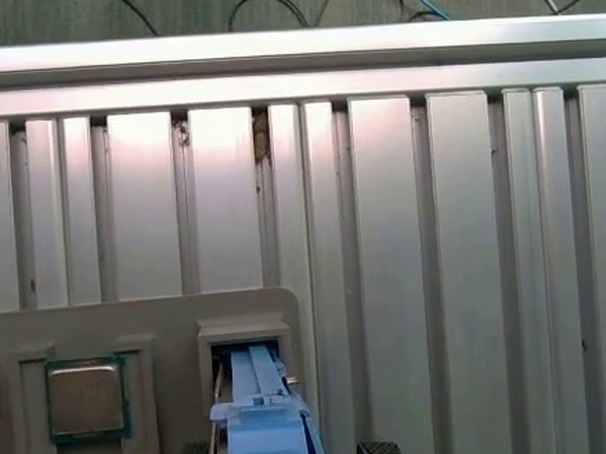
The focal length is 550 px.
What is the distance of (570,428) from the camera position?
286 mm

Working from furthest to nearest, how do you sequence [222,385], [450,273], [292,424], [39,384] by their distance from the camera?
[450,273], [39,384], [222,385], [292,424]

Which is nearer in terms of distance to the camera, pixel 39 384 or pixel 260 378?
pixel 260 378

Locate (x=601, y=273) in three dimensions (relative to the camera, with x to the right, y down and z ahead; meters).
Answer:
(0.152, 0.024, 0.293)

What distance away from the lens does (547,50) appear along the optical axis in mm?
297

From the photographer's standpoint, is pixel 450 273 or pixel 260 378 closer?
pixel 260 378

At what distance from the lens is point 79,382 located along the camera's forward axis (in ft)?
0.773

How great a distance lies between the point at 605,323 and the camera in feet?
0.956

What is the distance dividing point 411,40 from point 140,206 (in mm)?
159

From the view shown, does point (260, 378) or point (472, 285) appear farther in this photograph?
point (472, 285)

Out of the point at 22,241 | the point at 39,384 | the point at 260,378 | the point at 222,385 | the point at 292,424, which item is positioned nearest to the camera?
the point at 292,424

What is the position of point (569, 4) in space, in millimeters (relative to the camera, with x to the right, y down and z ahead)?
(565, -472, 1241)

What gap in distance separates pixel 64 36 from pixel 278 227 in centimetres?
101.1

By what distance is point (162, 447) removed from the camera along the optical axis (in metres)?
0.249

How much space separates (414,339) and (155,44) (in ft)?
0.639

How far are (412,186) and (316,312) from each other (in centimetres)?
8.0

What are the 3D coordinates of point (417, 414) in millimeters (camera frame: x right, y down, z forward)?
(57, 94, 275)

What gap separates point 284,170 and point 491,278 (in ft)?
0.388

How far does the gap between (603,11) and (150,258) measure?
130.9 cm

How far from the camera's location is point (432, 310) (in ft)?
0.927

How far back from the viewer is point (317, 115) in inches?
10.99

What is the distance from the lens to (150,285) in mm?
263

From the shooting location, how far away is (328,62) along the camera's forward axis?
0.287 metres
